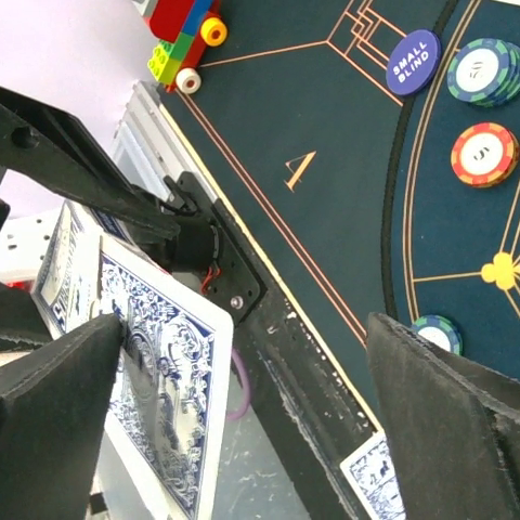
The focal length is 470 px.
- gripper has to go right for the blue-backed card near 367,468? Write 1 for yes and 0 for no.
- 1
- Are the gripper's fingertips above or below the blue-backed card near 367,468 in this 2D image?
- Above.
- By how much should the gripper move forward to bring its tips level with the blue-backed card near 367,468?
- 0.061 metres.
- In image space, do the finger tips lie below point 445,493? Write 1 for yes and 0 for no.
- 0.
